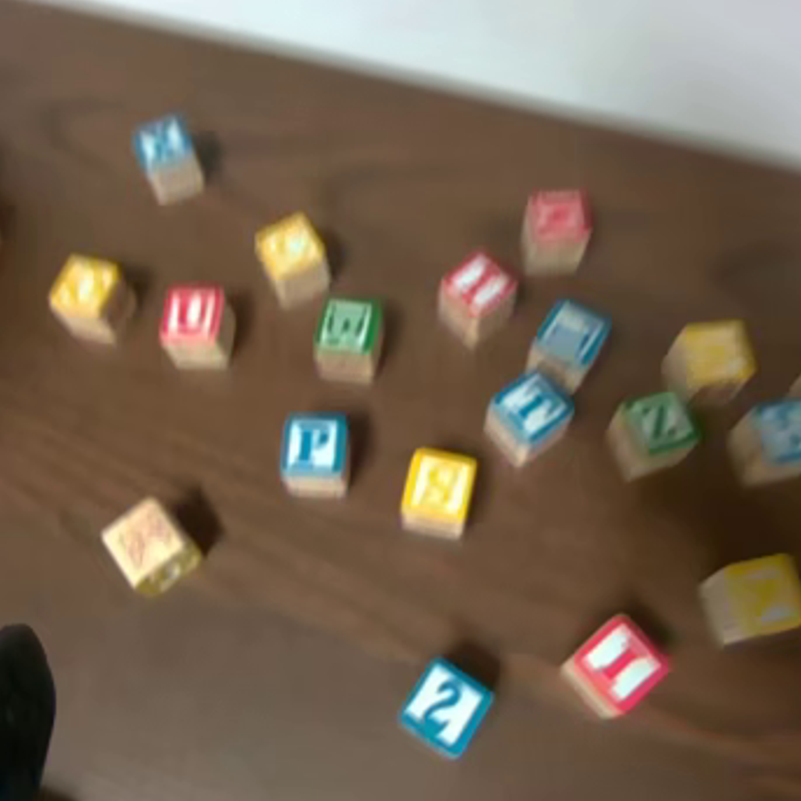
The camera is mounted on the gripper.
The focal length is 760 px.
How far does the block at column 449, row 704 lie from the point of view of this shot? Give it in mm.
It's roughly 316 mm from the lens.

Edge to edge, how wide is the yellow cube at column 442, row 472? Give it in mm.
Best guess: 29 mm.

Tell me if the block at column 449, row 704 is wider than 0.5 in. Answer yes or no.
yes

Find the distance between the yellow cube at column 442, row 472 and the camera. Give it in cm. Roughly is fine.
Estimated at 36 cm.

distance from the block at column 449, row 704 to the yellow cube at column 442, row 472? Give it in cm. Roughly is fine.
About 10 cm, straight-line.

